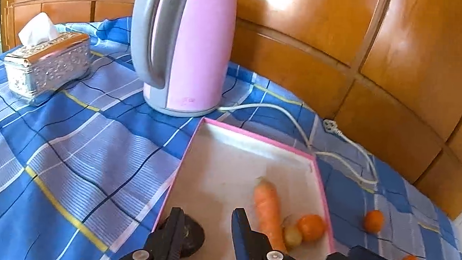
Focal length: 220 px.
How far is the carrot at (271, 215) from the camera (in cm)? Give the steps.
Actual size ≈ 2.5 cm
Edge pixels: (257, 217), (280, 214)
Size in the image = √((280 - 257)² + (217 - 214)²) = 23 px
Depth = focal length × actual size / size in the image = 220 × 2.5 / 23 = 23.9 cm
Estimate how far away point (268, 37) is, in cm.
42.2
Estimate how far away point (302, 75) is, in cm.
44.1
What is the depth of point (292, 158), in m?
0.311
